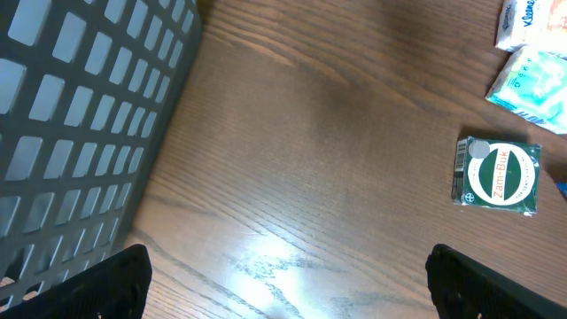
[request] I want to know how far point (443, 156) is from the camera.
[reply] 28.6 centimeters.
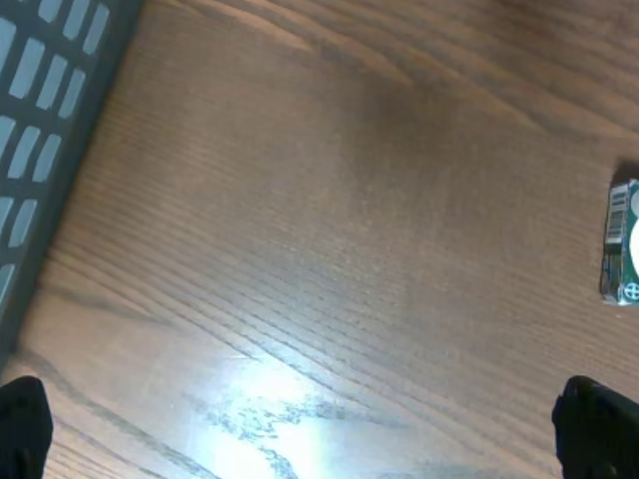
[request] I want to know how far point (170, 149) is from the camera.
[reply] 31.3 centimeters.
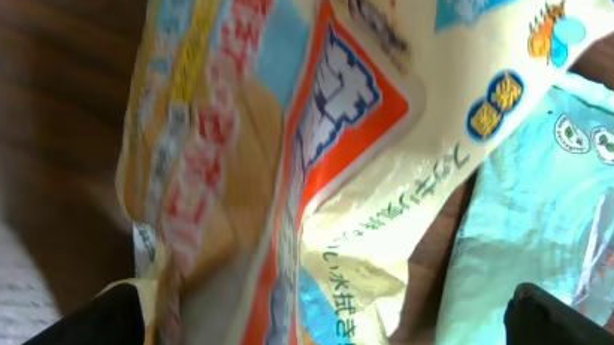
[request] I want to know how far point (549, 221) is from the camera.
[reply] 15.8 centimeters.
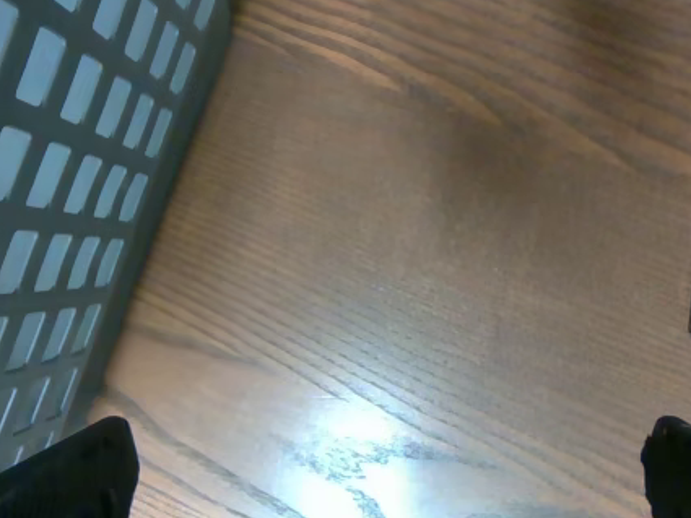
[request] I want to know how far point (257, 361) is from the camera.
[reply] 31.7 centimeters.
